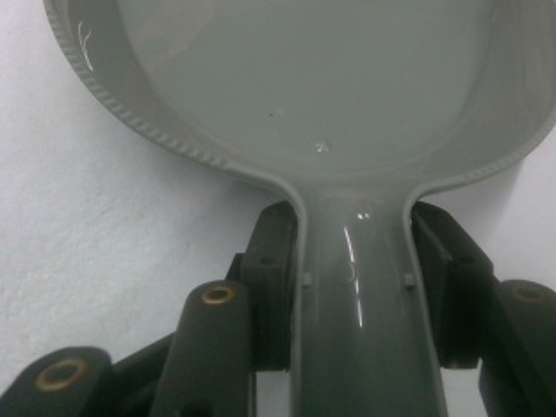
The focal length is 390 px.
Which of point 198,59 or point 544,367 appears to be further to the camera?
point 198,59

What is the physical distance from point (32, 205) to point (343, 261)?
0.329 ft

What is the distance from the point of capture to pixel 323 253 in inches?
3.42

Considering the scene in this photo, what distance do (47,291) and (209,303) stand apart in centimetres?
7.5

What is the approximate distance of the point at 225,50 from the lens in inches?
5.71

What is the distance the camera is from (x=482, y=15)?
6.38 inches

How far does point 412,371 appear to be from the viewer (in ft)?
0.225

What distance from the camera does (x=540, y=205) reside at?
145mm

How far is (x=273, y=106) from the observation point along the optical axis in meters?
0.135

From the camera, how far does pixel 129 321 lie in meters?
0.116

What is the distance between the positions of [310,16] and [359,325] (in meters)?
0.133

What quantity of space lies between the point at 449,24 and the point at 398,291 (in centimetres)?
13.8

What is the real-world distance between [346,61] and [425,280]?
0.101 meters

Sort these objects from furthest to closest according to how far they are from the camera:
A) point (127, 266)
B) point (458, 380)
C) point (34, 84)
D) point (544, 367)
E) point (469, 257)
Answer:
1. point (34, 84)
2. point (127, 266)
3. point (458, 380)
4. point (469, 257)
5. point (544, 367)

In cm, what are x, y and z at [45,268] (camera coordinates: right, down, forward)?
(-6.8, 1.8, 12.0)

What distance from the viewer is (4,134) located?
135mm

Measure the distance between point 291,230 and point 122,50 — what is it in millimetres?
89

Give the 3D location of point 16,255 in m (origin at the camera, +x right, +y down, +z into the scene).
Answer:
(-0.077, 0.014, 0.121)

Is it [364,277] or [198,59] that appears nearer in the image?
[364,277]

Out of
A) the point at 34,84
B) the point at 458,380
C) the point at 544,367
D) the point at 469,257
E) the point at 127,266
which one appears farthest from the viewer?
the point at 34,84

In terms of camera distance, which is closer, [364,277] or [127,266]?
[364,277]

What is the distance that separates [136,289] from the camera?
12.0cm

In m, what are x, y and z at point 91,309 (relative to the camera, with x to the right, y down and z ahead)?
(-0.054, 0.029, 0.117)
